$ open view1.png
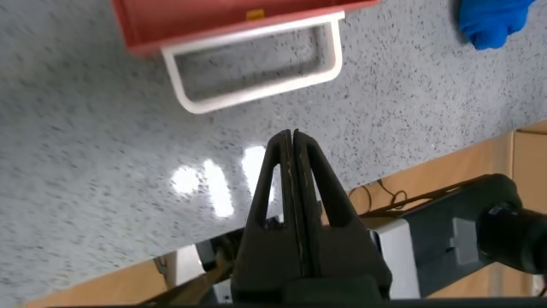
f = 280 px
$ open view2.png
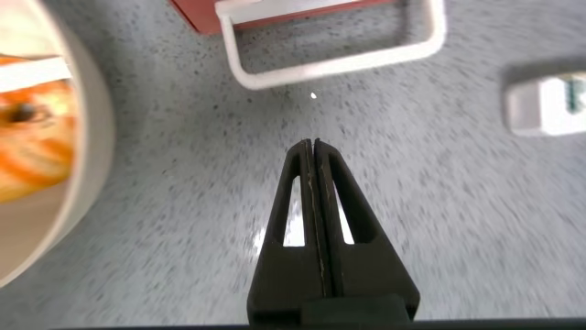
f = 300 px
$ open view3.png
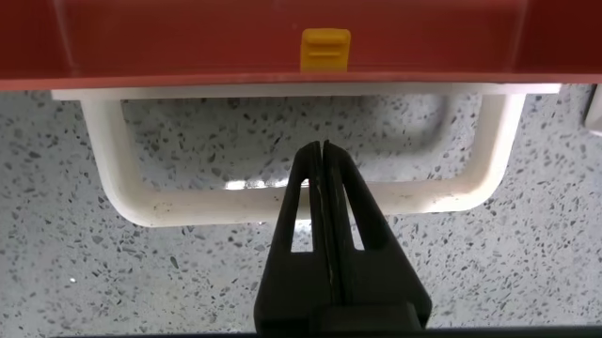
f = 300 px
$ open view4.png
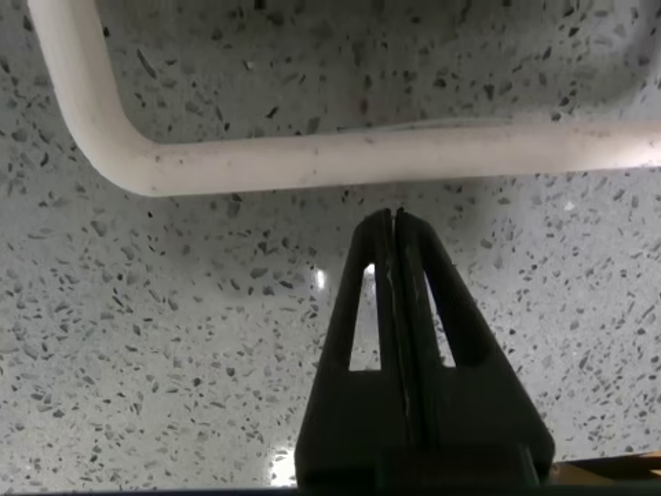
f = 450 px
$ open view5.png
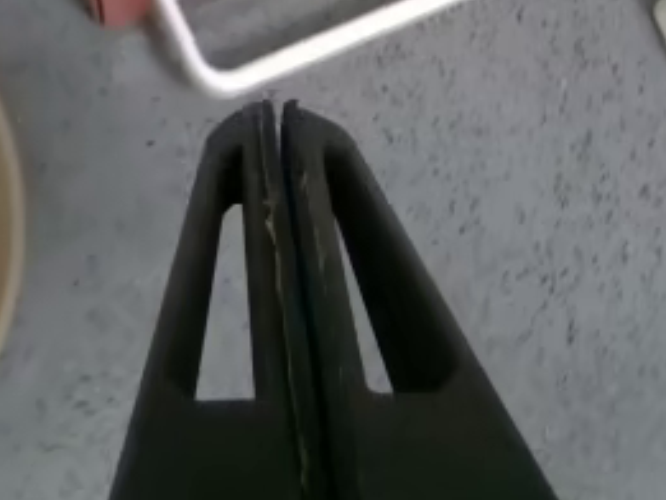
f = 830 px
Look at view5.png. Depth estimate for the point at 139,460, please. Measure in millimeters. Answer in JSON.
{"result_mm": 76}
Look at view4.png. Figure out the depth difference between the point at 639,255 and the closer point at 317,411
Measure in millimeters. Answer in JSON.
{"result_mm": 67}
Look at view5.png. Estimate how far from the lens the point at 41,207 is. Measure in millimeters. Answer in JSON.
{"result_mm": 337}
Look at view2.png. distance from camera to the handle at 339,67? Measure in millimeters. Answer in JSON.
{"result_mm": 199}
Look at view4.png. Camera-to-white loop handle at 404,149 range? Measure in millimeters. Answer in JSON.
{"result_mm": 94}
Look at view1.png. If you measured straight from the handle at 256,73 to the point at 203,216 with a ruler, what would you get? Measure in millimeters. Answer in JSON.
{"result_mm": 150}
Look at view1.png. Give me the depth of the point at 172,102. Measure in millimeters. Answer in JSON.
{"result_mm": 246}
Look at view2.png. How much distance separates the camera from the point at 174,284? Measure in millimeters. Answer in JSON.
{"result_mm": 255}
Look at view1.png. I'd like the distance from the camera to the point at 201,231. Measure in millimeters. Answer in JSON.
{"result_mm": 280}
